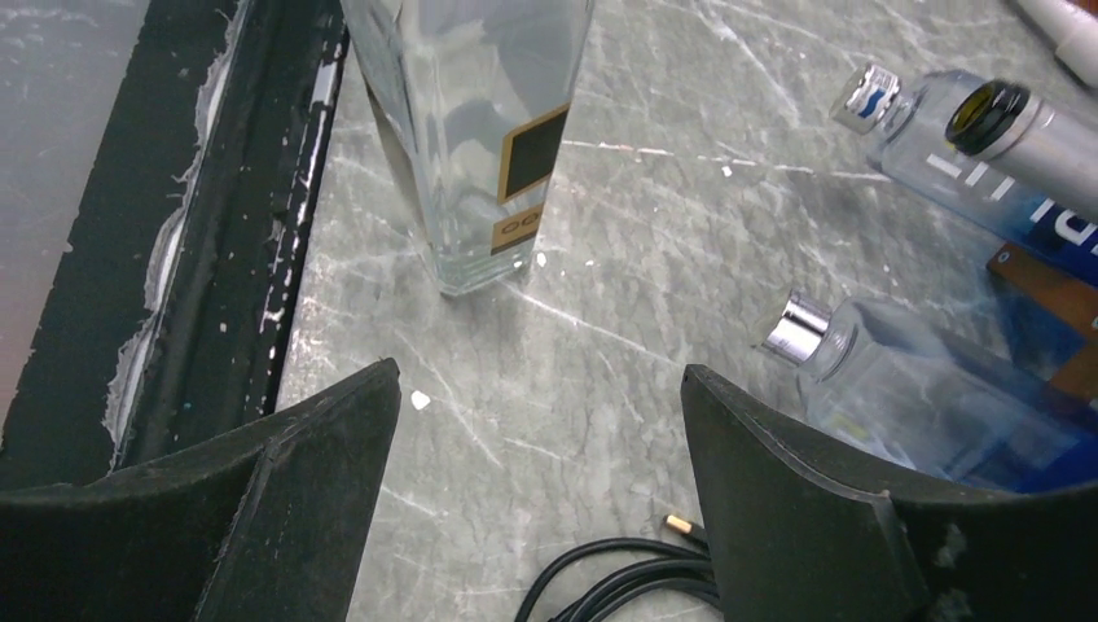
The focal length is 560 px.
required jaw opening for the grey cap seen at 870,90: 1 inch
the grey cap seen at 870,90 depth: 12 inches
